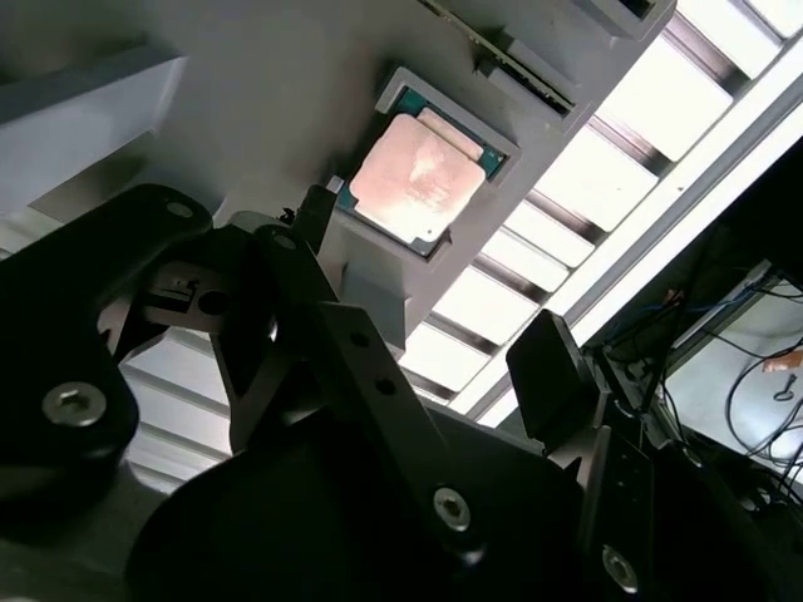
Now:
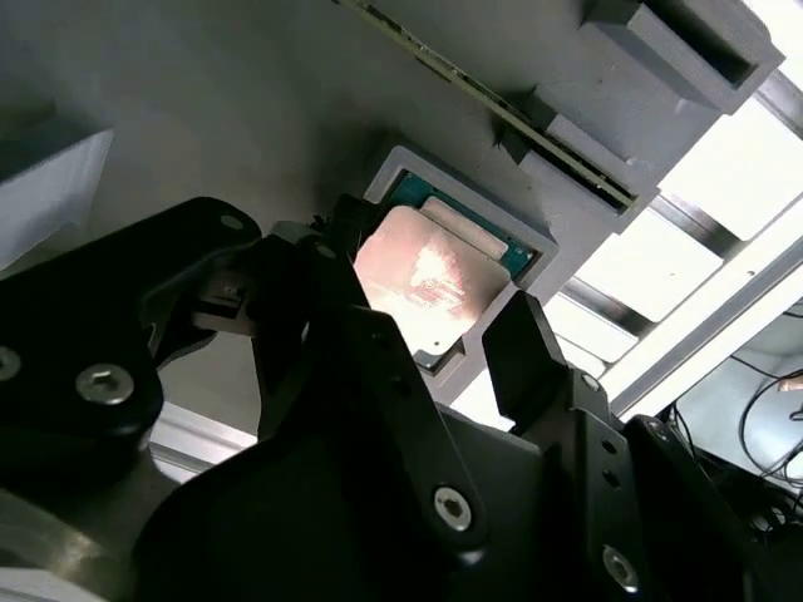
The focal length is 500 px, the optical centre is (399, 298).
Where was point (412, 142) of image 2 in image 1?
[412, 66]
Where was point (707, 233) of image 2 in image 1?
[646, 158]
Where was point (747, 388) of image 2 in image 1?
[732, 368]
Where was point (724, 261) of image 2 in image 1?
[659, 179]
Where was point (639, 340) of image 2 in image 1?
[595, 247]
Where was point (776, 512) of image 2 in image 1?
[761, 492]
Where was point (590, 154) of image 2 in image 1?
[541, 72]
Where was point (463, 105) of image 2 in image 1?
[451, 40]
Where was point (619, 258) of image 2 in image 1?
[575, 173]
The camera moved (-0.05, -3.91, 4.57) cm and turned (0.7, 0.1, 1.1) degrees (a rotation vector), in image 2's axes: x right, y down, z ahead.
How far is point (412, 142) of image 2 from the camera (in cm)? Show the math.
In image 1: (412, 66)
Lens distortion: small
With the camera's turn undone = (412, 66) rotated by (-0.7, -0.1, -1.1) degrees = (407, 73)
Parallax in y = 73 − 142 = -69 px
Pixels from centre = 73 − 298 = -225 px
Depth = (focal length × move down − pixels from centre × move ahead) / parallax = (500 × (-3.91) − (-225) × 4.57) / (-69) = (-1955 − (-1028.25)) / (-69) = -926.75 / (-69) = 13.4 cm
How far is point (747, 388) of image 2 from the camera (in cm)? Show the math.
In image 1: (732, 368)
Lens distortion: small
With the camera's turn undone = (732, 368) rotated by (-0.7, -0.1, -1.1) degrees = (733, 368)
Parallax in y = 368 − 388 = -20 px
Pixels from centre = 368 − 298 = 70 px
Depth = (focal length × move down − pixels from centre × move ahead) / parallax = (500 × (-3.91) − 70 × 4.57) / (-20) = (-1955 − 319.9) / (-20) = -2274.9 / (-20) = 113.7 cm
